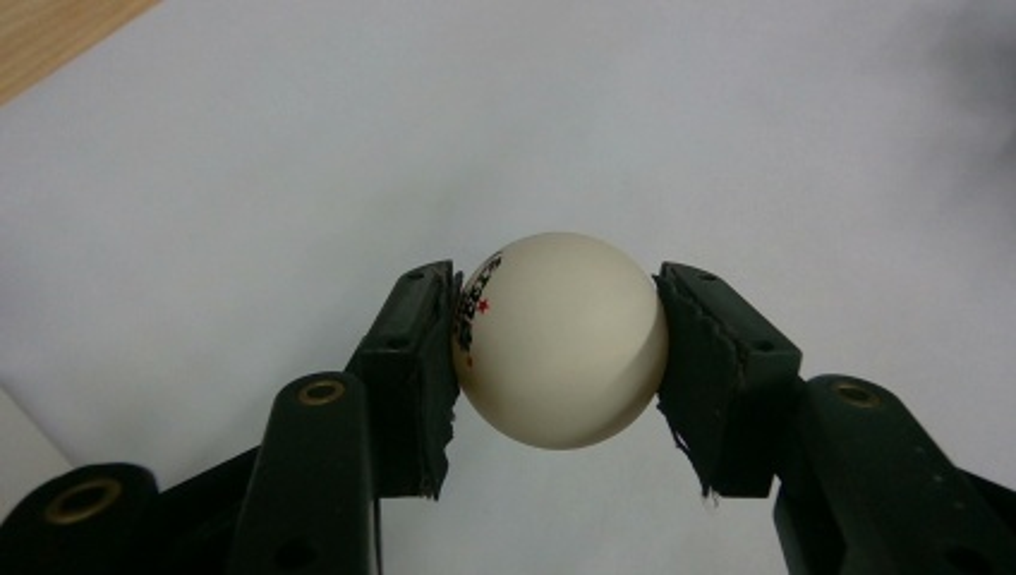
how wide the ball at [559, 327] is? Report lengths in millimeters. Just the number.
35
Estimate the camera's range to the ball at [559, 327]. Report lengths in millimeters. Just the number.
78
